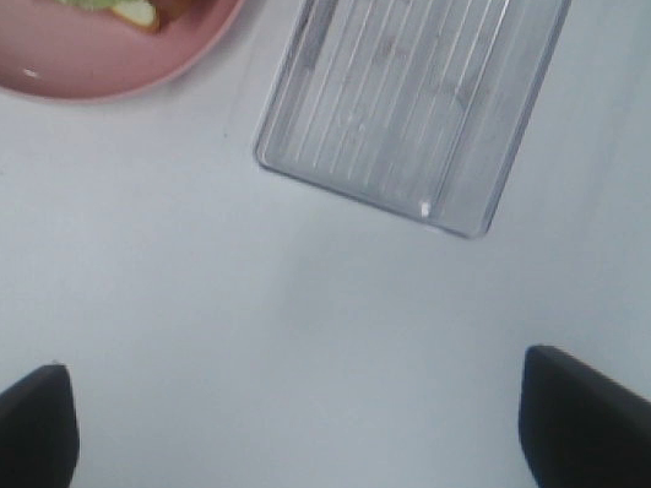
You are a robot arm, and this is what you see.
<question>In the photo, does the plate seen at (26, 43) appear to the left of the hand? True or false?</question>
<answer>true</answer>
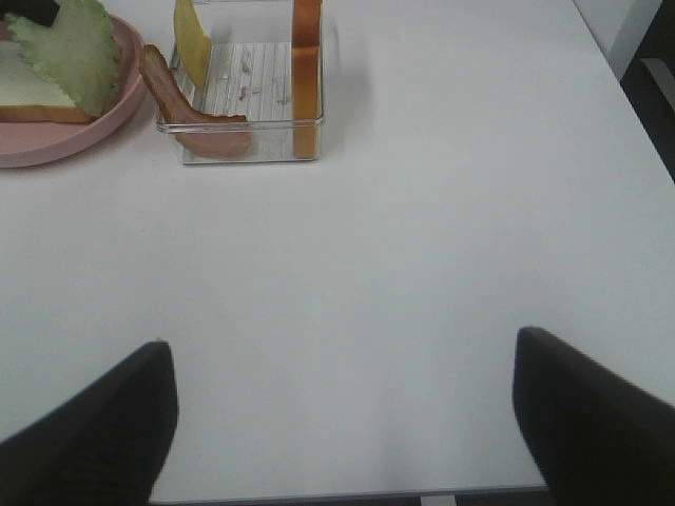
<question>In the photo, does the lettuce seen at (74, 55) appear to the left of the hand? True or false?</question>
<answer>true</answer>
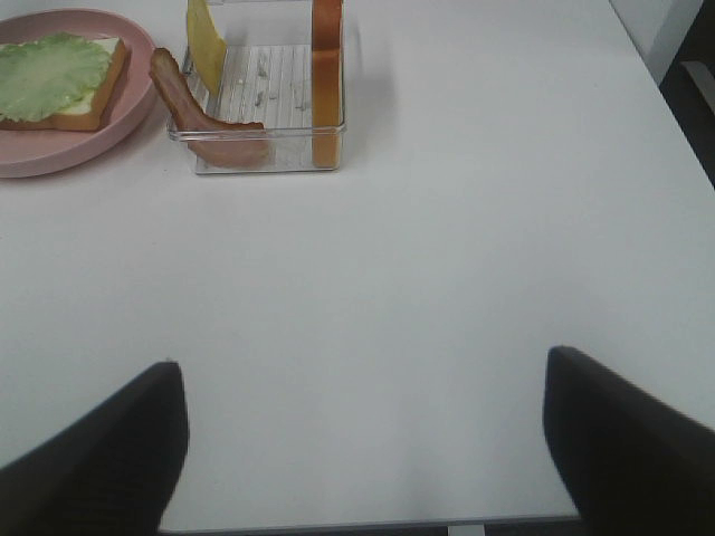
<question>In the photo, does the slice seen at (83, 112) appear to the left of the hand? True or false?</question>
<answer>true</answer>
